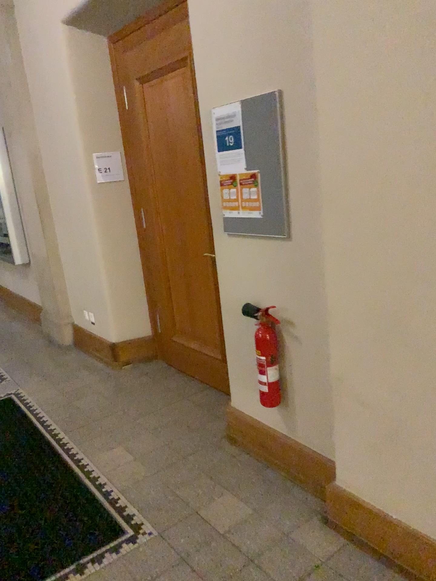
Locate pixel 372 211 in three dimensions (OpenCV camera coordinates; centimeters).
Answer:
(51, -24, 158)

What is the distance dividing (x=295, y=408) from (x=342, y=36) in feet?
5.25

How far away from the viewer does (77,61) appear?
11.5 feet

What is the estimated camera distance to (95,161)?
12.1 feet

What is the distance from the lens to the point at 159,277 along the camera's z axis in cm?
383

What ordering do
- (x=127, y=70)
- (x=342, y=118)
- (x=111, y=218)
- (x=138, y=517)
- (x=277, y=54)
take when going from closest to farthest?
(x=342, y=118), (x=277, y=54), (x=138, y=517), (x=127, y=70), (x=111, y=218)

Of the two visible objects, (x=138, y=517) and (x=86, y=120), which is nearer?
(x=138, y=517)

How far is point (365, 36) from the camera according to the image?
1.46m

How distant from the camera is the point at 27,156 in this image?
4.66 m

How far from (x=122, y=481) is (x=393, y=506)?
136cm

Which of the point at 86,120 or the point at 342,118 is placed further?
the point at 86,120

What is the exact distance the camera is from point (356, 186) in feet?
5.26

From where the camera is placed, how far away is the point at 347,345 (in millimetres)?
1839

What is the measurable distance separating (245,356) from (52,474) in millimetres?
1237

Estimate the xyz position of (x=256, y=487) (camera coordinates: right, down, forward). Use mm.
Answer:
(193, 995, 2348)

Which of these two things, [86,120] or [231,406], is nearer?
[231,406]

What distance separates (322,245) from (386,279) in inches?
12.4

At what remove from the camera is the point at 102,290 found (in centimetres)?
396

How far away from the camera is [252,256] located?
2320 millimetres

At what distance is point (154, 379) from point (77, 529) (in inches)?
62.6

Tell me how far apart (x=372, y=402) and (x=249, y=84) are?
4.54 feet

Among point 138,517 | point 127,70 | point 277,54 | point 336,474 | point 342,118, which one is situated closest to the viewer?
point 342,118

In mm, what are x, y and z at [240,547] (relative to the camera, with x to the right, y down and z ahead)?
(99, 1094, 2002)
